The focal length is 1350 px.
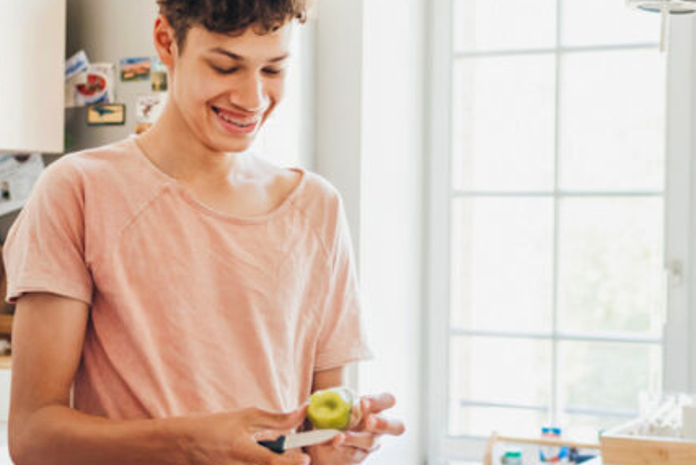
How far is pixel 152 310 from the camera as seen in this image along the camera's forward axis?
1.59 m

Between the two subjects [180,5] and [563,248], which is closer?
[180,5]

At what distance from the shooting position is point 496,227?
3.87 metres

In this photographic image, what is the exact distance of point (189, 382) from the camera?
62.5 inches

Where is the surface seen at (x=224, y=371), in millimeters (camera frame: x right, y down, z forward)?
(-148, 166, 1608)

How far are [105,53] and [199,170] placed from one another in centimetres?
180

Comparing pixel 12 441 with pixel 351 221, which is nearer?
pixel 12 441

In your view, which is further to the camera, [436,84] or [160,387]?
[436,84]

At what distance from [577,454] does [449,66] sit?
1274 millimetres

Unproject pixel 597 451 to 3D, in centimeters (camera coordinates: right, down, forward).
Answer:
(54, 48, 306)

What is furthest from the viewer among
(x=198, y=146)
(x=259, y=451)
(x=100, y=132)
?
(x=100, y=132)

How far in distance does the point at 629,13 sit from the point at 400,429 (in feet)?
7.98

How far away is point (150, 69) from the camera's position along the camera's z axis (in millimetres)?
3277

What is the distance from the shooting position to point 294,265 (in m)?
1.68

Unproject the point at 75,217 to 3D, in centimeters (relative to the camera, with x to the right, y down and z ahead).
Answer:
(-32, -2, 157)

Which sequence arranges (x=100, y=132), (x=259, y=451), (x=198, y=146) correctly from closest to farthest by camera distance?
(x=259, y=451) < (x=198, y=146) < (x=100, y=132)

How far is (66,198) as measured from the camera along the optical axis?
1569 mm

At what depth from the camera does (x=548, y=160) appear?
12.5 ft

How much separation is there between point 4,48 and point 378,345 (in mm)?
1274

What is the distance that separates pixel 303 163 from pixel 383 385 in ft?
2.17

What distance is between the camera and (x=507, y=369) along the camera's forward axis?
388 cm

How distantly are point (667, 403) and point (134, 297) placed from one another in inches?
52.0

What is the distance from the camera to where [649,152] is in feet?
12.1
